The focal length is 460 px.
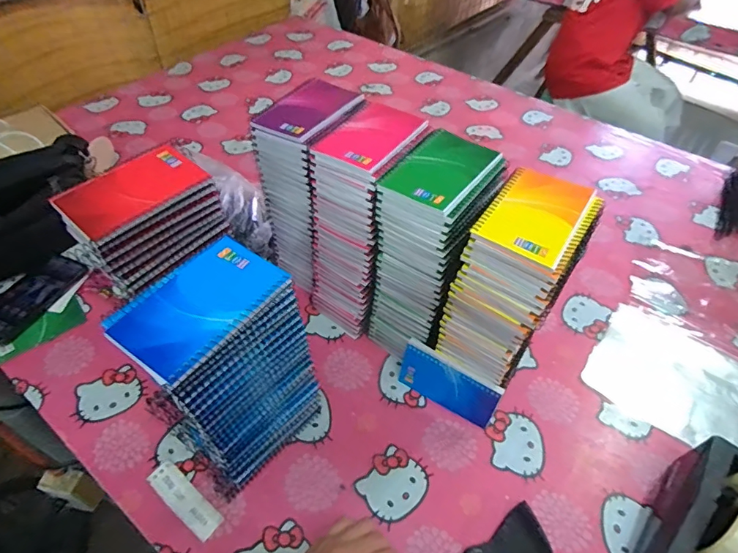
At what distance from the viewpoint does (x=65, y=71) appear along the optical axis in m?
1.159

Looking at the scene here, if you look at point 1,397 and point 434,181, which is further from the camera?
point 1,397

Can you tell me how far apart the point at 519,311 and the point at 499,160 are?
174 mm

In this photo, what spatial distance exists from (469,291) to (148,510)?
1.468 ft

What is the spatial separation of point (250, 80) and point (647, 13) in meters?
1.352

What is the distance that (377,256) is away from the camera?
21.94 inches

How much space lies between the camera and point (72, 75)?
117.9 cm

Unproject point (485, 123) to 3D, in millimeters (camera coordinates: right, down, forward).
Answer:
(282, -368, 1098)

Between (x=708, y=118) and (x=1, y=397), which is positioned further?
(x=708, y=118)

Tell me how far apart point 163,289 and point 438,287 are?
0.286 metres

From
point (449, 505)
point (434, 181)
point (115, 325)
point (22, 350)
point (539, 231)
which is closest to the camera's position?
point (115, 325)

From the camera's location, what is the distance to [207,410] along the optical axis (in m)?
0.405

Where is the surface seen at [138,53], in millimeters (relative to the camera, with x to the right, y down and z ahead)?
(-645, -627, 1277)

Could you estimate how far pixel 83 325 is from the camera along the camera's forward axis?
0.682 metres

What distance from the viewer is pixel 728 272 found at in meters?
0.786

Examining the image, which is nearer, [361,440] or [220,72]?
[361,440]

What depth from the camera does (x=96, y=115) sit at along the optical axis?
1.062m

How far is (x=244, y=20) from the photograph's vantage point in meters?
1.472

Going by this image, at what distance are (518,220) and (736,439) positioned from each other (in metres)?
0.460

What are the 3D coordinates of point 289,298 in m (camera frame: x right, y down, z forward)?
(-0.072, 0.020, 0.414)

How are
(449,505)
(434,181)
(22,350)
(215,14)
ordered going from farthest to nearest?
(215,14) > (22,350) > (449,505) > (434,181)

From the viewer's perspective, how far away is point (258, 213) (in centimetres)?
75.5

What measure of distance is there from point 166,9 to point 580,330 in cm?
133.7
